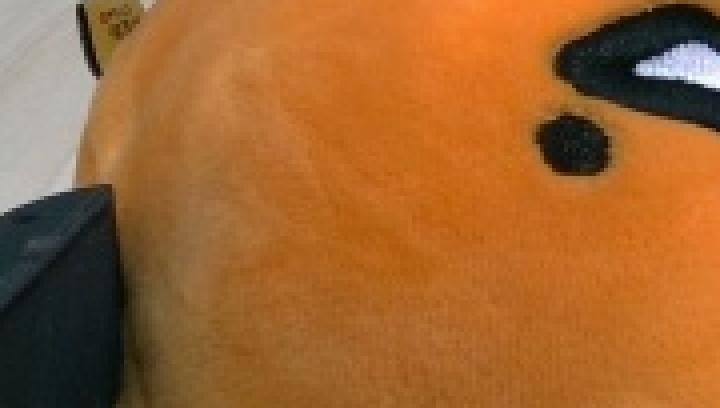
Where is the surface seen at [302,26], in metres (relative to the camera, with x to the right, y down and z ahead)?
(-0.005, -0.016, 0.080)

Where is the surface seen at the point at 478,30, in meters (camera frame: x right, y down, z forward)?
(0.011, -0.016, 0.077)

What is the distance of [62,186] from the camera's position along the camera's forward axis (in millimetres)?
189

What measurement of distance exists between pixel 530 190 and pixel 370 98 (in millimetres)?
16

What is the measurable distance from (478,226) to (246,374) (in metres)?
0.023

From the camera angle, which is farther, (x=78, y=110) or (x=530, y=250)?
(x=78, y=110)

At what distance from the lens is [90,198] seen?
8.7cm

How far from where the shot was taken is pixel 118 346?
0.090 metres

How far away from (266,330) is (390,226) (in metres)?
0.014

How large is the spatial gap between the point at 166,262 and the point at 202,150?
11 millimetres

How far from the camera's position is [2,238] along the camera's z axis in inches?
3.13

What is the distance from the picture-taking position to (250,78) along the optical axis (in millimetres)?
80

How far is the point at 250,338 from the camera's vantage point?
0.074 meters

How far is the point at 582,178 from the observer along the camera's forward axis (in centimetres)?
7.2

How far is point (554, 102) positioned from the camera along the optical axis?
73mm

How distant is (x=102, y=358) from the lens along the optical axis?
0.087m

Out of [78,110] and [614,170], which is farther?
[78,110]

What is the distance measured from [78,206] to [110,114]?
0.061ft

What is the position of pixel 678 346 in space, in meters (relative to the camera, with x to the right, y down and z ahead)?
(0.025, 0.011, 0.067)

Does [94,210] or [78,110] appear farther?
[78,110]
